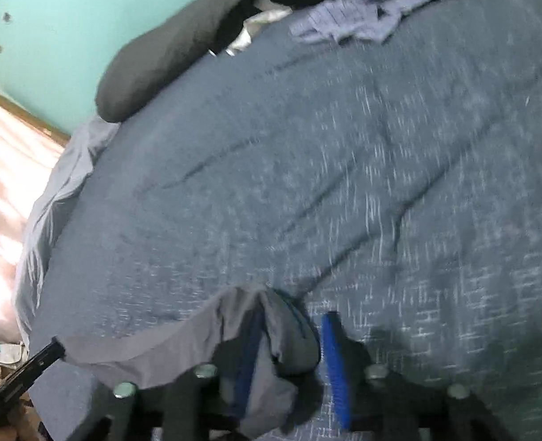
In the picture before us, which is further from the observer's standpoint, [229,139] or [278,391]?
[229,139]

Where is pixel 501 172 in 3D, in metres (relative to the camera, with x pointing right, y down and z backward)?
(0.153, -0.038, -0.134)

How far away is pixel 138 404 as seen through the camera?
0.201 feet

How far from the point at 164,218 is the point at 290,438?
297 millimetres

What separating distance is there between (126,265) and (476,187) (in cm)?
41.7

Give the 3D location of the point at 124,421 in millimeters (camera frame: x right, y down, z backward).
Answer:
(-41, 52, -51)

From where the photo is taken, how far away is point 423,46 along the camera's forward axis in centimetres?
24.1

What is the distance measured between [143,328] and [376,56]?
0.429 meters

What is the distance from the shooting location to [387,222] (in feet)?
0.553

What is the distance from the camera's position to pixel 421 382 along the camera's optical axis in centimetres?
11.4

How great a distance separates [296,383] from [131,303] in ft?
0.818

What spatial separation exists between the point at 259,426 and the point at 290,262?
0.386 ft

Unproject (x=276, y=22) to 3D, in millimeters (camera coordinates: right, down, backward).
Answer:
(3, -525, -582)

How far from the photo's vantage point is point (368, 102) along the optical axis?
23.8 centimetres

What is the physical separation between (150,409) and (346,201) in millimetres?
178

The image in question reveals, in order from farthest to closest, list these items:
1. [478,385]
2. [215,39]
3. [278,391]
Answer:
[215,39] → [278,391] → [478,385]

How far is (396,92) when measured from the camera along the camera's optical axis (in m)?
0.225

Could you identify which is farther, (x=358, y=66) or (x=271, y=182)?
(x=358, y=66)

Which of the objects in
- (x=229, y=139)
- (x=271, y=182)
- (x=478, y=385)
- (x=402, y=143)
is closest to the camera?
(x=478, y=385)

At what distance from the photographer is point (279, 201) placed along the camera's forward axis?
0.237 meters

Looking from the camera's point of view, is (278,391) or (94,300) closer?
(278,391)

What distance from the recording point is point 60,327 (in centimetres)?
46.0

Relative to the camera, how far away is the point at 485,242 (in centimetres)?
12.5
